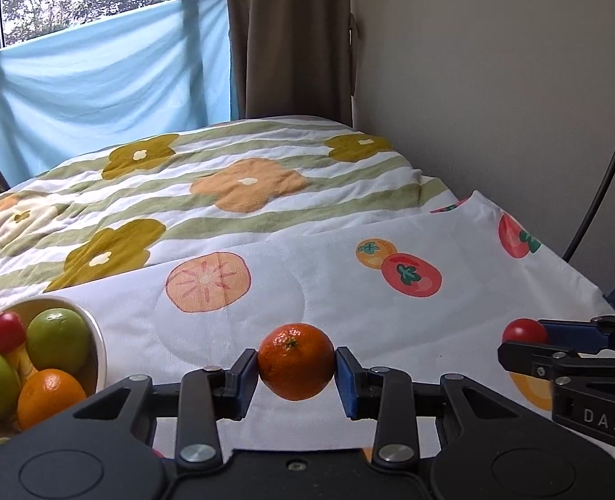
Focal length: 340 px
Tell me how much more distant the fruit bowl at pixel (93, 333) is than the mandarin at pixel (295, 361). 3.0 inches
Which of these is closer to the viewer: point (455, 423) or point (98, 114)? point (455, 423)
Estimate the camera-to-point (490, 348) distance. 9.8 inches
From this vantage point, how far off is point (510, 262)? 13.3 inches
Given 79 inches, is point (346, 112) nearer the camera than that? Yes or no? yes
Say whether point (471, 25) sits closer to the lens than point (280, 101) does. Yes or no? yes
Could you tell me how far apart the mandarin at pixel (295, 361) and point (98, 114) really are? 61.8 inches
